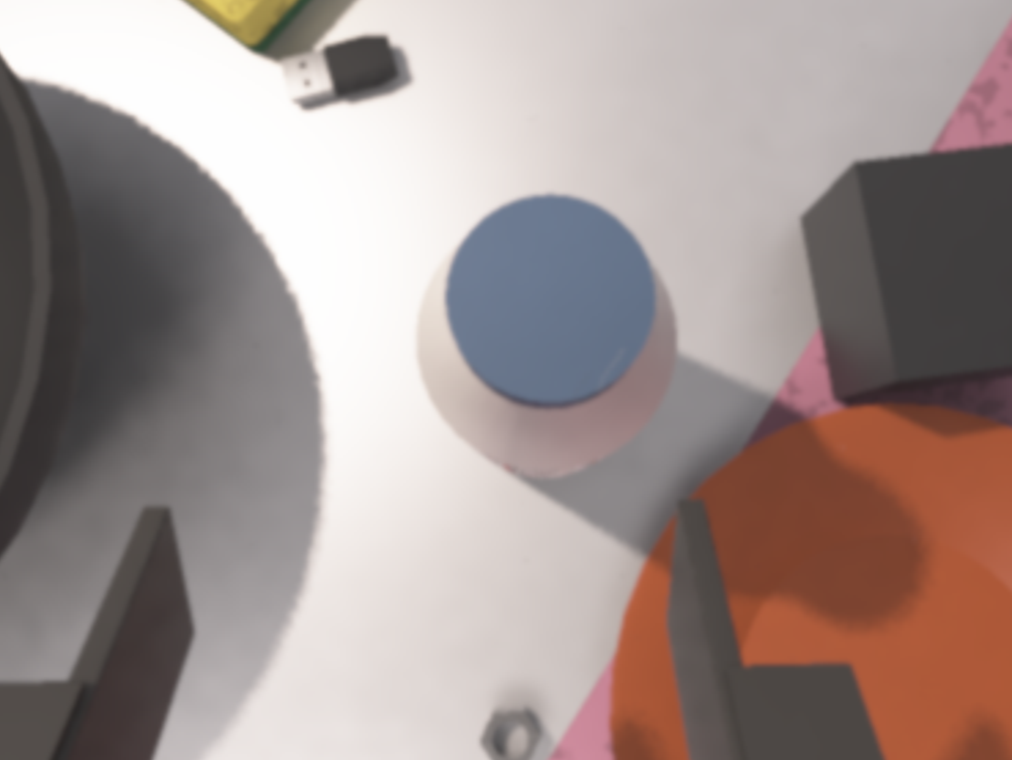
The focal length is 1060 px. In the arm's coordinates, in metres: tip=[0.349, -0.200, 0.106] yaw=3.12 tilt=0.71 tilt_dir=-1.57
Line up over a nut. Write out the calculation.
Nut: at (525, 750)
Going straight down, the gripper lands at: (479, 532)
Error right in the image ~ 0.011 m
Error up in the image ~ -0.051 m
Image right, in the arm's axes = (cos(yaw), sin(yaw)) = (cos(3.12), sin(3.12)) = (-1.000, 0.022)
Image up, in the arm's axes = (-sin(yaw), cos(yaw)) = (-0.022, -1.000)
Move = error right * image right + error up * image up = 0.011 * (-1.000, 0.022) + (-0.051) * (-0.022, -1.000) = (-0.010, 0.051) m
New position = tip + move = (0.349, -0.200) + (-0.010, 0.051) = (0.339, -0.149) m
Length of the move = sqrt((-0.010)**2 + 0.051**2) = 0.052 m
Lined up before the move (within 0.02 m)? 0.052 >= 0.02, so no
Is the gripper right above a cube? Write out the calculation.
Cube: at (955, 270)
Going straight down, the gripper lands at: (479, 532)
Error right in the image ~ 0.108 m
Error up in the image ~ 0.056 m
Image right, in the arm's axes = (cos(yaw), sin(yaw)) = (cos(3.12), sin(3.12)) = (-1.000, 0.022)
Image up, in the arm's axes = (-sin(yaw), cos(yaw)) = (-0.022, -1.000)
Move = error right * image right + error up * image up = 0.108 * (-1.000, 0.022) + 0.056 * (-0.022, -1.000) = (-0.109, -0.054) m
New position = tip + move = (0.349, -0.200) + (-0.109, -0.054) = (0.240, -0.254) m
Length of the move = sqrt((-0.109)**2 + (-0.054)**2) = 0.122 m
Lined up (within 0.02 m)? 0.122 >= 0.02, so no
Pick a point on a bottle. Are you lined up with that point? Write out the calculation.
Bottle: at (547, 336)
Going straight down, the gripper lands at: (479, 532)
Error right in the image ~ 0.015 m
Error up in the image ~ 0.030 m
Image right, in the arm's axes = (cos(yaw), sin(yaw)) = (cos(3.12), sin(3.12)) = (-1.000, 0.022)
Image up, in the arm's axes = (-sin(yaw), cos(yaw)) = (-0.022, -1.000)
Move = error right * image right + error up * image up = 0.015 * (-1.000, 0.022) + 0.030 * (-0.022, -1.000) = (-0.016, -0.030) m
New position = tip + move = (0.349, -0.200) + (-0.016, -0.030) = (0.333, -0.230) m
Length of the move = sqrt((-0.016)**2 + (-0.030)**2) = 0.034 m
Lined up (within 0.02 m)? 0.034 >= 0.02, so no
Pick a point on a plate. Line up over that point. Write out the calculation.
Plate: at (958, 659)
Going straight down, the gripper lands at: (479, 532)
Error right in the image ~ 0.119 m
Error up in the image ~ -0.032 m
Image right, in the arm's axes = (cos(yaw), sin(yaw)) = (cos(3.12), sin(3.12)) = (-1.000, 0.022)
Image up, in the arm's axes = (-sin(yaw), cos(yaw)) = (-0.022, -1.000)
Move = error right * image right + error up * image up = 0.119 * (-1.000, 0.022) + (-0.032) * (-0.022, -1.000) = (-0.118, 0.035) m
New position = tip + move = (0.349, -0.200) + (-0.118, 0.035) = (0.231, -0.165) m
Length of the move = sqrt((-0.118)**2 + 0.035**2) = 0.123 m
Lined up before the move (within 0.02 m)? 0.123 >= 0.02, so no
